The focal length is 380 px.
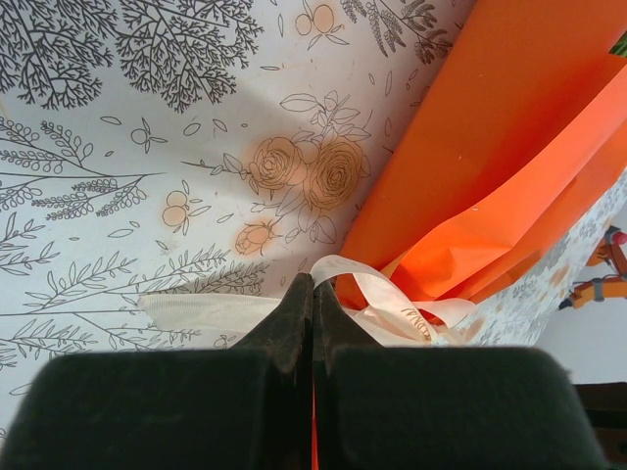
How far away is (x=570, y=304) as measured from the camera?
79.2 centimetres

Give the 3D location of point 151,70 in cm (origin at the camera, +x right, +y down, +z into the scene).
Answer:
(-5.6, -5.8, 13.4)

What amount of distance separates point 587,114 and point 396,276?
113 mm

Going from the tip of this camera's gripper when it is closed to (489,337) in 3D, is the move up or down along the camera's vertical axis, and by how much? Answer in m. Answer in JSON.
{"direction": "down", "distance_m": 0.125}

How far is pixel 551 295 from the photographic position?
66.4 centimetres

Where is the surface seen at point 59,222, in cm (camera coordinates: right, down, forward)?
(-9.1, -0.5, 13.8)

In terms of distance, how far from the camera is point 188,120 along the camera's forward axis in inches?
5.92

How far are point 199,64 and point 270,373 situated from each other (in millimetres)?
135

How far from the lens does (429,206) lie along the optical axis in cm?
19.1

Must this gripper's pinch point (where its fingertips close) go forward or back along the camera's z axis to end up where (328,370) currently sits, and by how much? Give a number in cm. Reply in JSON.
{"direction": "back", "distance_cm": 10.9}

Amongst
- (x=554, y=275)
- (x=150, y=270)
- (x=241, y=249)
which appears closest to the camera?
(x=150, y=270)

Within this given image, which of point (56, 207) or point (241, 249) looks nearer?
point (56, 207)

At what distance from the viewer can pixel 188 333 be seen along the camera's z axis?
0.198m

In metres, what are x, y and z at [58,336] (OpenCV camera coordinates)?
(-0.104, 0.041, 0.156)

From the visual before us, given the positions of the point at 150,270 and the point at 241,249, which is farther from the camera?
the point at 241,249

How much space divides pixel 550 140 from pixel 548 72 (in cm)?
3.1

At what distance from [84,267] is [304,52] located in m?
0.128

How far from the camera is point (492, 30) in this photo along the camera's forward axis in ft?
0.576

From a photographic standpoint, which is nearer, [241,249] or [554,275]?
[241,249]

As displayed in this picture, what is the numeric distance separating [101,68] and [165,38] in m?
0.024

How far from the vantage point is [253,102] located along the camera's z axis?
164mm

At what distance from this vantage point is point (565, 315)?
795 millimetres

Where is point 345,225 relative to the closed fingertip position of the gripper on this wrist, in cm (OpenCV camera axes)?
(2.1, -2.5, 8.8)

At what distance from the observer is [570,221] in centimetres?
27.6

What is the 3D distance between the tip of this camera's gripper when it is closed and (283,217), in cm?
6.3

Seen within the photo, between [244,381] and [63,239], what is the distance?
0.446 ft

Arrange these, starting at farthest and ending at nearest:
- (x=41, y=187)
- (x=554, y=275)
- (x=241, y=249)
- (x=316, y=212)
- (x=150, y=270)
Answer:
1. (x=554, y=275)
2. (x=316, y=212)
3. (x=241, y=249)
4. (x=150, y=270)
5. (x=41, y=187)
